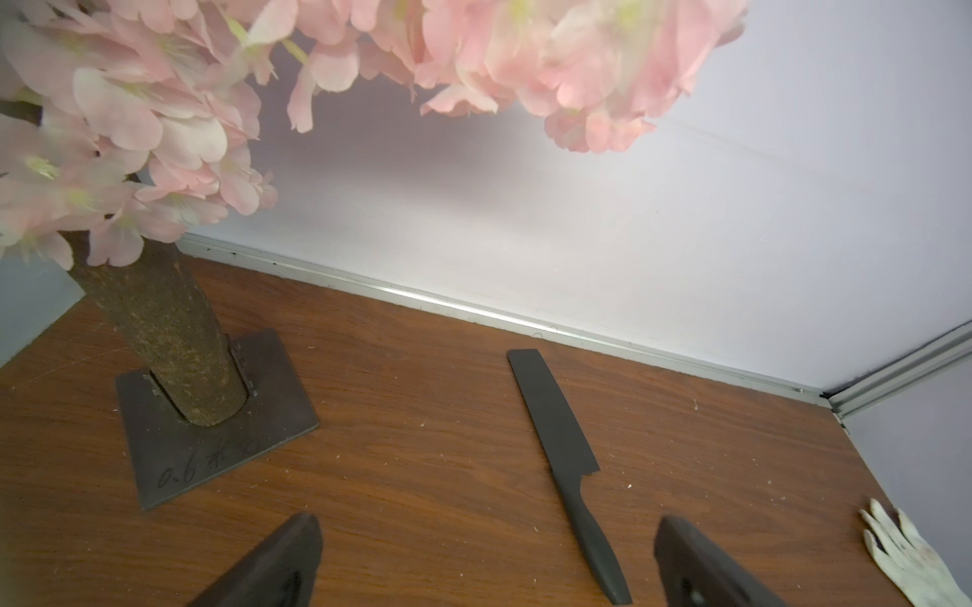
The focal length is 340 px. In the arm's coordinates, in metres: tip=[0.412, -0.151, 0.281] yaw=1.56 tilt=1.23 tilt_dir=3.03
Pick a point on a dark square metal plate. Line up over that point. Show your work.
Dark square metal plate: at (180, 451)
Going straight down, the gripper lands: below the picture
Gap right in the picture ≈ -0.216 m
Gap up in the picture ≈ 0.101 m
Picture right, in the arm's axes = (cos(yaw), sin(yaw)) = (cos(1.56), sin(1.56)) = (0.011, 1.000)
Picture up, in the arm's axes = (-sin(yaw), cos(yaw)) = (-1.000, 0.011)
Move = gap right × picture right + gap up × picture up = -0.216 × (0.011, 1.000) + 0.101 × (-1.000, 0.011) = (-0.103, -0.215) m
Target = tip + move = (0.412, -0.151) + (-0.103, -0.215) = (0.309, -0.366) m
Distance to move = √((-0.103)² + (-0.215)²) = 0.238 m
Lined up already (within 0.02 m)? 0.238 ≥ 0.02, so no
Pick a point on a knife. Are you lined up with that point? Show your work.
Knife: at (568, 451)
Going straight down, the gripper lands: below the picture
Gap right in the picture ≈ 0.170 m
Gap up in the picture ≈ 0.140 m
Picture right, in the arm's axes = (cos(yaw), sin(yaw)) = (cos(1.56), sin(1.56)) = (0.011, 1.000)
Picture up, in the arm's axes = (-sin(yaw), cos(yaw)) = (-1.000, 0.011)
Move = gap right × picture right + gap up × picture up = 0.170 × (0.011, 1.000) + 0.140 × (-1.000, 0.011) = (-0.138, 0.172) m
Target = tip + move = (0.412, -0.151) + (-0.138, 0.172) = (0.274, 0.021) m
Distance to move = √((-0.138)² + 0.172²) = 0.221 m
Lined up (within 0.02 m)? 0.221 ≥ 0.02, so no
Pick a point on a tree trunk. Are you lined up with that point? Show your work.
Tree trunk: at (150, 298)
Going straight down, the gripper lands: below the picture
Gap right in the picture ≈ -0.192 m
Gap up in the picture ≈ 0.127 m
Picture right, in the arm's axes = (cos(yaw), sin(yaw)) = (cos(1.56), sin(1.56)) = (0.011, 1.000)
Picture up, in the arm's axes = (-sin(yaw), cos(yaw)) = (-1.000, 0.011)
Move = gap right × picture right + gap up × picture up = -0.192 × (0.011, 1.000) + 0.127 × (-1.000, 0.011) = (-0.129, -0.191) m
Target = tip + move = (0.412, -0.151) + (-0.129, -0.191) = (0.283, -0.342) m
Distance to move = √((-0.129)² + (-0.191)²) = 0.230 m
Lined up (within 0.02 m)? 0.230 ≥ 0.02, so no
